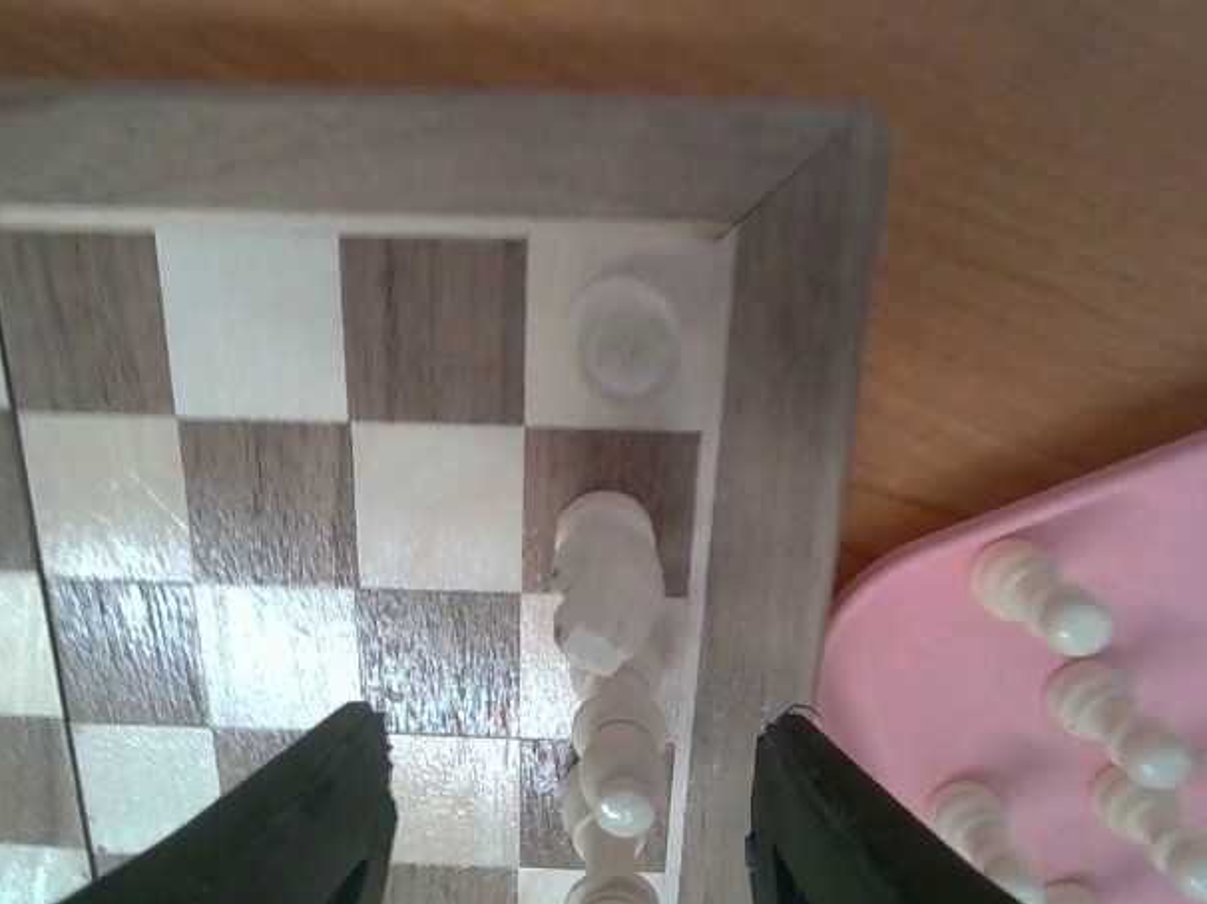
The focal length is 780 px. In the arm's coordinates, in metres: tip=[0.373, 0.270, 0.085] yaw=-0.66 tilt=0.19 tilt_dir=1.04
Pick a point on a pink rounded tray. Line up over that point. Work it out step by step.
Pink rounded tray: pixel (931, 691)
Going straight down, the gripper lands at: (582, 698)
Error right in the image ≈ 0.074 m
Error up in the image ≈ -0.032 m
Image right, in the arm's axes = (cos(yaw), sin(yaw)) = (cos(-0.66), sin(-0.66)) = (0.790, -0.613)
Image up, in the arm's axes = (-sin(yaw), cos(yaw)) = (0.613, 0.790)
Move = error right × image right + error up × image up = 0.074 × (0.790, -0.613) + (-0.032) × (0.613, 0.790) = (0.039, -0.071) m
Target = tip + move = (0.373, 0.270) + (0.039, -0.071) = (0.412, 0.199) m
Length of the move = √(0.039² + (-0.071)²) = 0.081 m
Lined up before moving (within 0.02 m)? 0.081 ≥ 0.02, so no
